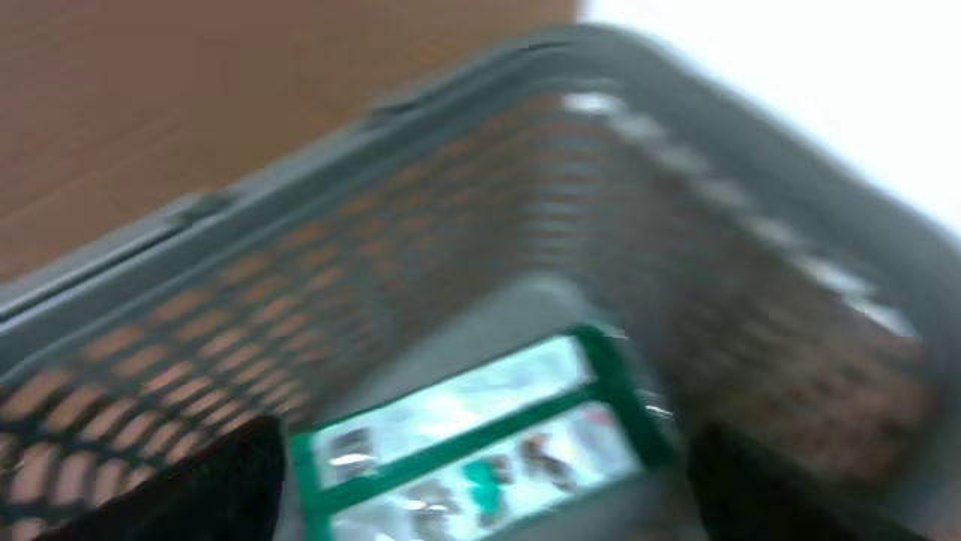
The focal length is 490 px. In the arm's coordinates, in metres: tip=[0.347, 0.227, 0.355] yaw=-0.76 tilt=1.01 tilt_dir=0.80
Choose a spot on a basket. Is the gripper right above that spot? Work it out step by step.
Basket: pixel (451, 211)
Where the gripper would land: (478, 538)
Error right in the image ≈ -0.021 m
Error up in the image ≈ 0.194 m
Image right, in the arm's axes = (cos(yaw), sin(yaw)) = (cos(-0.76), sin(-0.76)) = (0.725, -0.689)
Image up, in the arm's axes = (-sin(yaw), cos(yaw)) = (0.689, 0.725)
Move = error right × image right + error up × image up = -0.021 × (0.725, -0.689) + 0.194 × (0.689, 0.725) = (0.118, 0.155) m
Goal = tip + move = (0.347, 0.227) + (0.118, 0.155) = (0.465, 0.382) m
Length of the move = √(0.118² + 0.155²) = 0.195 m
Lined up (within 0.02 m)? 0.195 ≥ 0.02, so no
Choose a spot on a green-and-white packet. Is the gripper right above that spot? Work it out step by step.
Green-and-white packet: pixel (466, 429)
Where the gripper would land: (478, 538)
Error right in the image ≈ -0.011 m
Error up in the image ≈ 0.082 m
Image right, in the arm's axes = (cos(yaw), sin(yaw)) = (cos(-0.76), sin(-0.76)) = (0.725, -0.689)
Image up, in the arm's axes = (-sin(yaw), cos(yaw)) = (0.689, 0.725)
Move = error right × image right + error up × image up = -0.011 × (0.725, -0.689) + 0.082 × (0.689, 0.725) = (0.049, 0.067) m
Goal = tip + move = (0.347, 0.227) + (0.049, 0.067) = (0.396, 0.294) m
Length of the move = √(0.049² + 0.067²) = 0.083 m
Lined up (within 0.02 m)? 0.083 ≥ 0.02, so no
